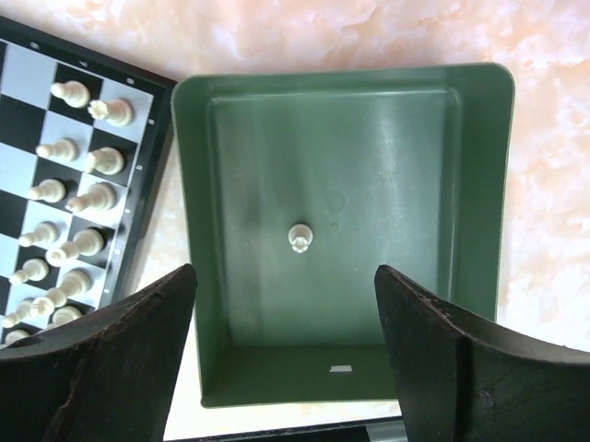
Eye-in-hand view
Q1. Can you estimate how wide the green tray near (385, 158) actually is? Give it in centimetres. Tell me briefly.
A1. Edge to edge, the green tray near (385, 158) spans 18.2 cm.

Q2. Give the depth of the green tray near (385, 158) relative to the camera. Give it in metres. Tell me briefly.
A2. The green tray near (385, 158) sits 0.253 m from the camera.

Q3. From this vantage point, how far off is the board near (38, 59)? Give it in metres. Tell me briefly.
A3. In this image, the depth of the board near (38, 59) is roughly 0.228 m.

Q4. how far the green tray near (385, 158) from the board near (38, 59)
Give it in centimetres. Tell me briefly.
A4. The straight-line distance between the green tray near (385, 158) and the board near (38, 59) is 23.7 cm.

